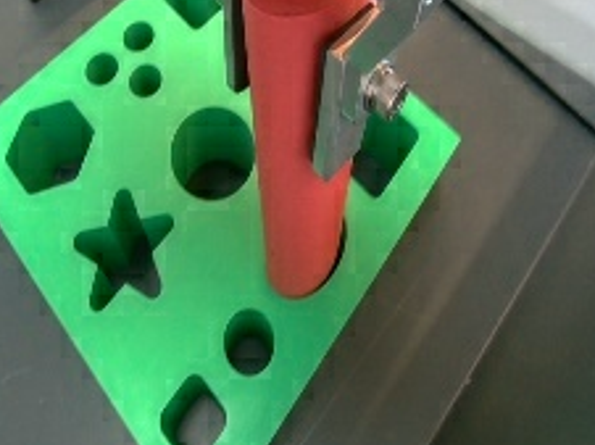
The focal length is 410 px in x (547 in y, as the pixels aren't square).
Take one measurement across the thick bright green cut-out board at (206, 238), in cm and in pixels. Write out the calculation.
Physical span ~ 23.4 cm
Edges: (11, 96), (336, 334)
Span in pixels = sqrt((336 - 11)**2 + (334 - 96)**2) = 403 px
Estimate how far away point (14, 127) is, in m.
0.260
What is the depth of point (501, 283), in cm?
28.2
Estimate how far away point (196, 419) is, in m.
0.245
